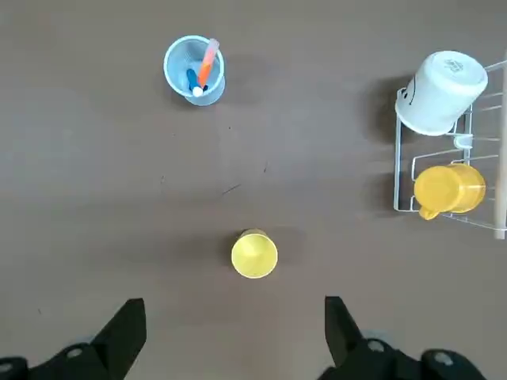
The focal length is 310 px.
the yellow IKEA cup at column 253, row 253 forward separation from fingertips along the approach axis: 0.369 m
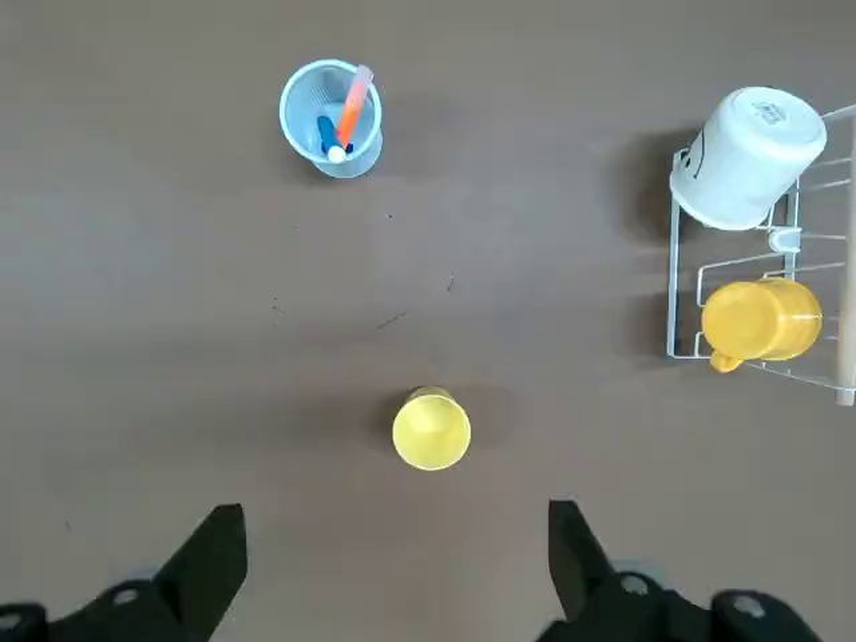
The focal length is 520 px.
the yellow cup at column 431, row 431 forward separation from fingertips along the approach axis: 0.368 m
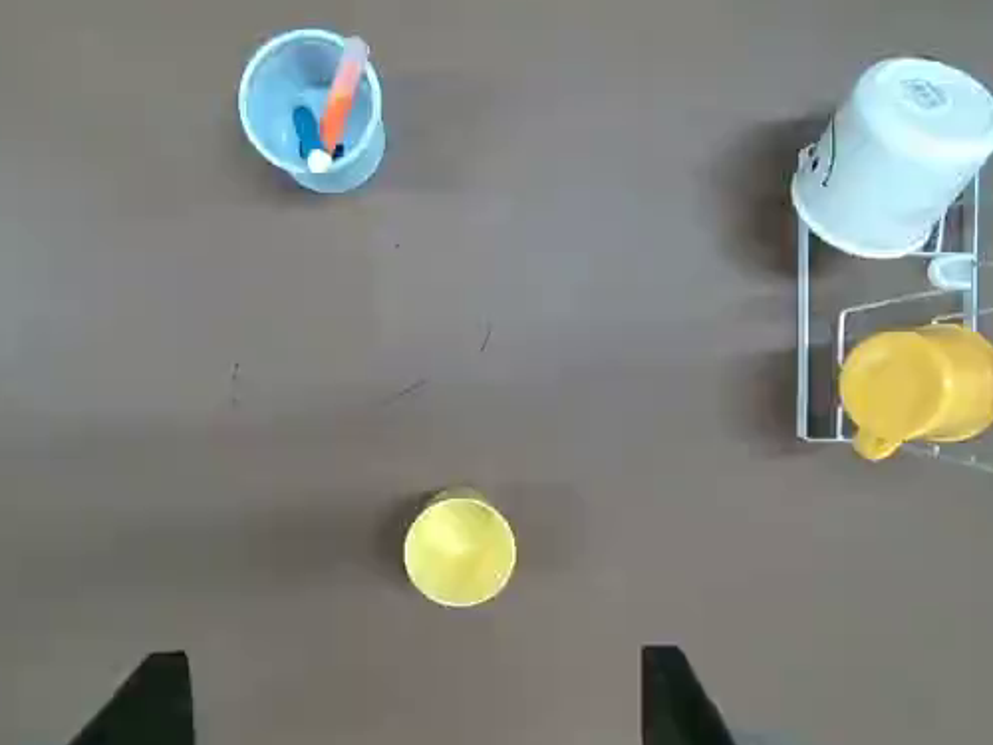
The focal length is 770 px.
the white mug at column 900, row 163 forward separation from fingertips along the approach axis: 0.301 m
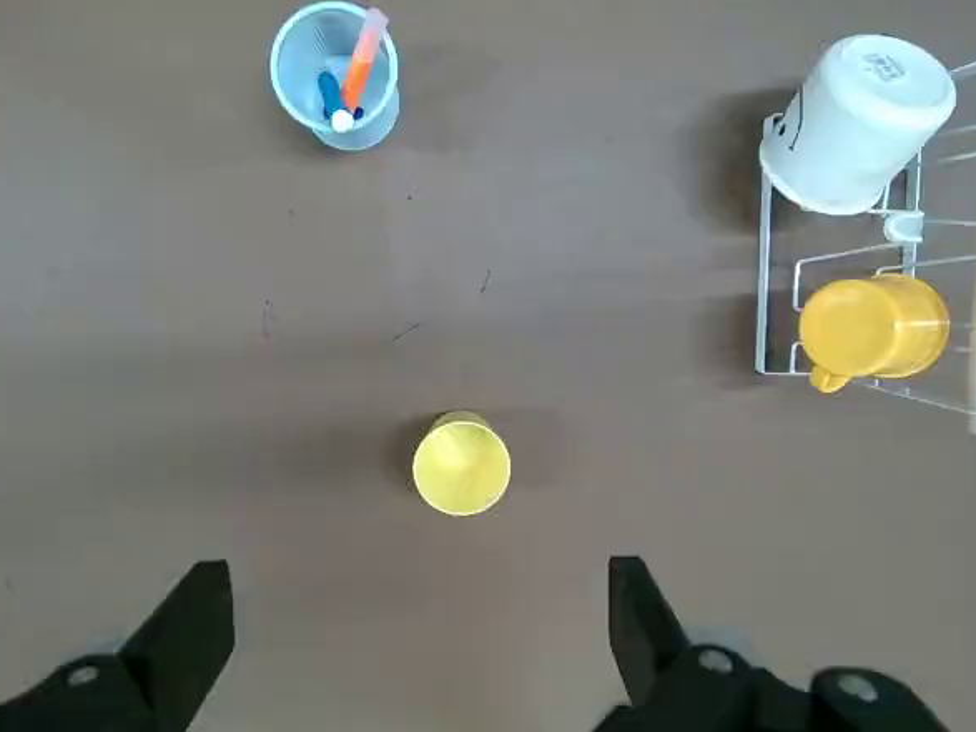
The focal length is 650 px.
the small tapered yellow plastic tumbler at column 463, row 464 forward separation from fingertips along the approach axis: 0.366 m
